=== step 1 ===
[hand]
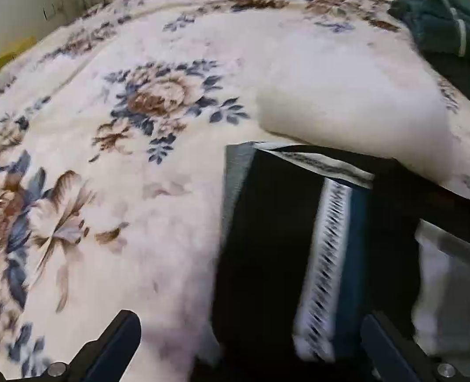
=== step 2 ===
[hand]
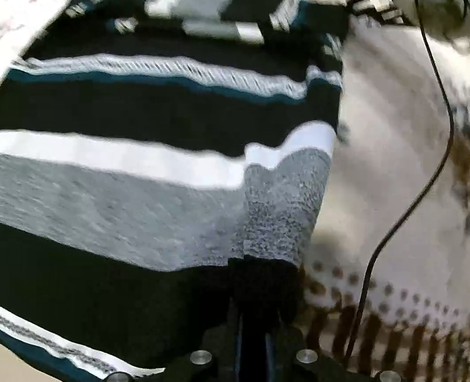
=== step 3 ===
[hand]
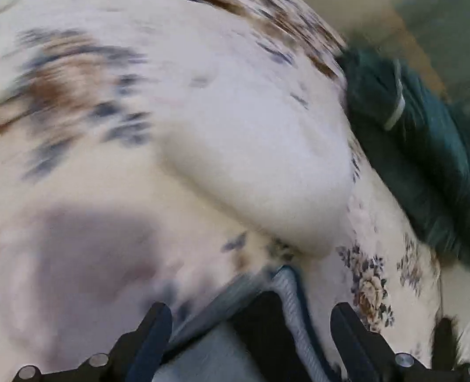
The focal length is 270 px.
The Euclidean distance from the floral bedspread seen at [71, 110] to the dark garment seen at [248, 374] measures 11.9 inches.
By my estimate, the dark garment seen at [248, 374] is 8.1 inches from the camera.
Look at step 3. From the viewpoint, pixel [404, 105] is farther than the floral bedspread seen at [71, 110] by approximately 12.8 inches.
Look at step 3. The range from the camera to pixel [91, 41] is 10.5 inches.
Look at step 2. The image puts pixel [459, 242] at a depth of 8.9 inches.
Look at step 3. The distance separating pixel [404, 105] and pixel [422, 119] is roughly 2.3 inches.
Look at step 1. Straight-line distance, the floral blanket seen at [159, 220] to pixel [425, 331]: 11.9 inches.
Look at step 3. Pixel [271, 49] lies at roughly 21.1 inches from the camera.
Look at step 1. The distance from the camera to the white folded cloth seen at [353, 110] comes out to 12.5 inches.
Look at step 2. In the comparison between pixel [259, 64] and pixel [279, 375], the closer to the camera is pixel [279, 375].
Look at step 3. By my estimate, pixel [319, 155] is 14.1 inches from the camera.
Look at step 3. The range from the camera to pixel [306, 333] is 10.5 inches.
